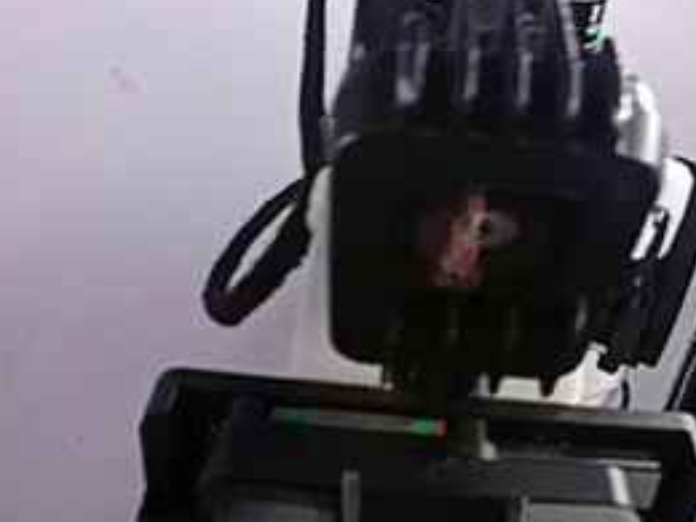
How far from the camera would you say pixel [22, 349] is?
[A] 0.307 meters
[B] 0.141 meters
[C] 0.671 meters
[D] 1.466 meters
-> [C] 0.671 meters
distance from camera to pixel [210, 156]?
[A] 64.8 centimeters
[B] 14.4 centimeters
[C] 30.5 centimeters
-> [A] 64.8 centimeters
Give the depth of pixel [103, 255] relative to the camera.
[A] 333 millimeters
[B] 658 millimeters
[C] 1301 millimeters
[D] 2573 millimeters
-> [B] 658 millimeters
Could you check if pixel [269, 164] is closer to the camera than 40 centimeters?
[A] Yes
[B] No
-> [B] No
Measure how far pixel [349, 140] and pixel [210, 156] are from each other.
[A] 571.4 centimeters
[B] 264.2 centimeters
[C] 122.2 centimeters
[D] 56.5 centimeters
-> [D] 56.5 centimeters
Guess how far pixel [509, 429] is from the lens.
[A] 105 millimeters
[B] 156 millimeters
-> [B] 156 millimeters
